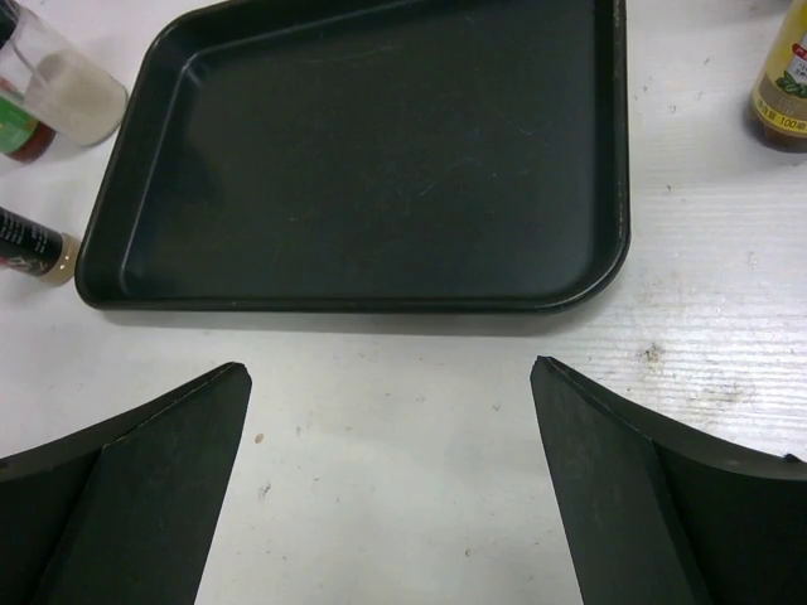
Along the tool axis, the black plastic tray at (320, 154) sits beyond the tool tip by 19.6 centimeters.
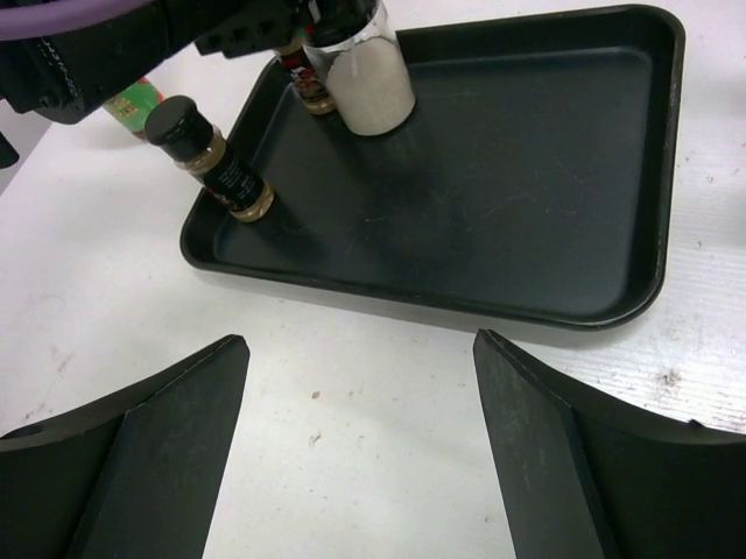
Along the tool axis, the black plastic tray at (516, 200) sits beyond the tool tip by 15.6 centimeters.
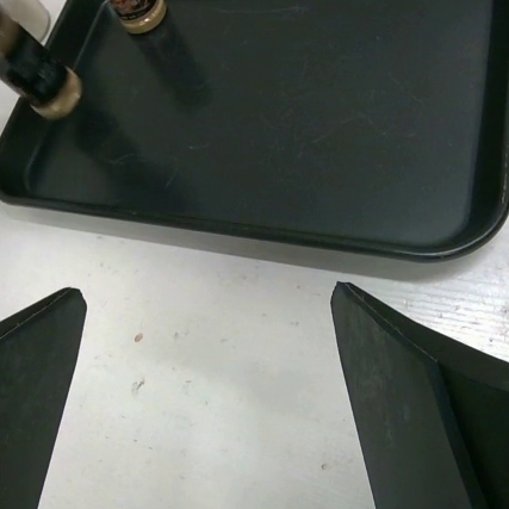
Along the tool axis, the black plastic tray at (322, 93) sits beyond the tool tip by 18.3 centimeters.
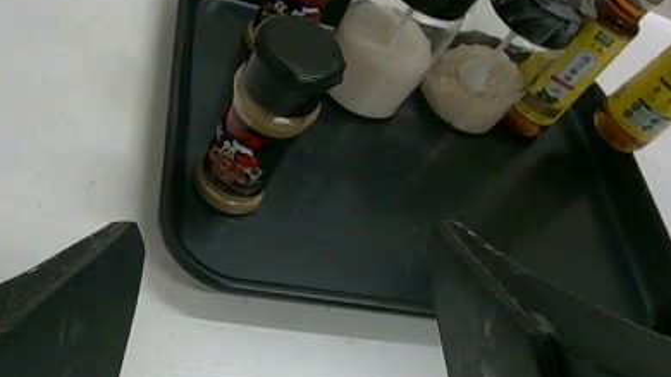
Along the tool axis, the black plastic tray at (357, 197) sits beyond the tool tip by 15.0 centimeters.
